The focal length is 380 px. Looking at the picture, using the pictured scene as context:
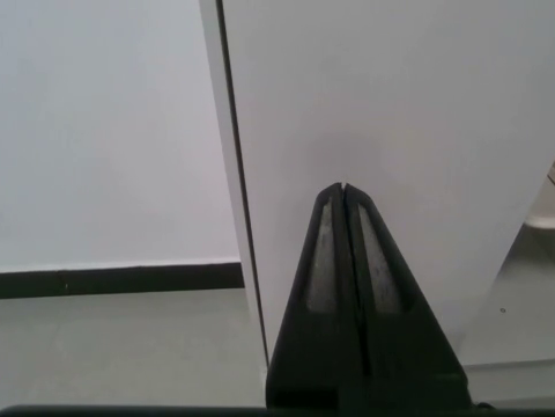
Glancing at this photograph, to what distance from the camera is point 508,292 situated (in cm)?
57.6

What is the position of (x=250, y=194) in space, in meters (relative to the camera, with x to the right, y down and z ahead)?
(-0.018, -0.010, 0.272)

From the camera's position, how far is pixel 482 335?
528mm

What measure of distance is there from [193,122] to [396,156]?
377mm

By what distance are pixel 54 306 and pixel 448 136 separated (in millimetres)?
811

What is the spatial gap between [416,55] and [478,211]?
14.9cm

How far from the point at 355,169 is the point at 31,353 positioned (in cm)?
73.1

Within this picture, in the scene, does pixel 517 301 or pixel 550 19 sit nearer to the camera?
pixel 550 19

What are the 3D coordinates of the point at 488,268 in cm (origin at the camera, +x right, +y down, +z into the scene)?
(20.2, 5.7, 34.5)

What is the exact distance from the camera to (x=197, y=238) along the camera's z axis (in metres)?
0.714

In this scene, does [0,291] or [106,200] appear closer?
[106,200]

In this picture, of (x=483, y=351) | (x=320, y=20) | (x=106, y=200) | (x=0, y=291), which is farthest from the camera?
(x=0, y=291)

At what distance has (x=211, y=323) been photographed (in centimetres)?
73.5

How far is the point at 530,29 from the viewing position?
8.19 inches

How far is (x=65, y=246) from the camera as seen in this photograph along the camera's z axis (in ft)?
2.392

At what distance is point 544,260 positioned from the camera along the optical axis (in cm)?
61.9

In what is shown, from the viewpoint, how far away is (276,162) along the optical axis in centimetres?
25.8

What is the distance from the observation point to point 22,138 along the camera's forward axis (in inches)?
23.24

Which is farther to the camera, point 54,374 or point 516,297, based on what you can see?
point 54,374

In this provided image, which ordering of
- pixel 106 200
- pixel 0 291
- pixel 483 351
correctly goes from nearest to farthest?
pixel 483 351 → pixel 106 200 → pixel 0 291

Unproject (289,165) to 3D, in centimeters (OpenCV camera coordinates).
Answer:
(0.9, -2.9, 26.0)

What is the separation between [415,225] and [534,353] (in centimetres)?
37.4

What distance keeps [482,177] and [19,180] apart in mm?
668
